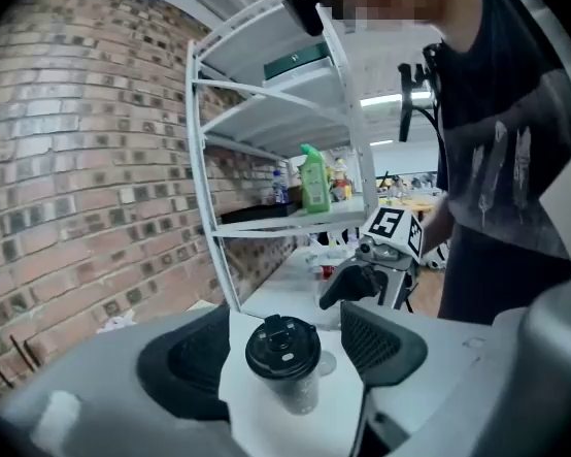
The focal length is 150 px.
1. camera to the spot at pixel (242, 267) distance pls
Around 818 mm.
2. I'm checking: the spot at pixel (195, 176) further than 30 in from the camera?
Nope.
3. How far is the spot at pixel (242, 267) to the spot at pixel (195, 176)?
514 mm
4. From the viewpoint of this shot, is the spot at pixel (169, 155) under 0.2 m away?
Nope.
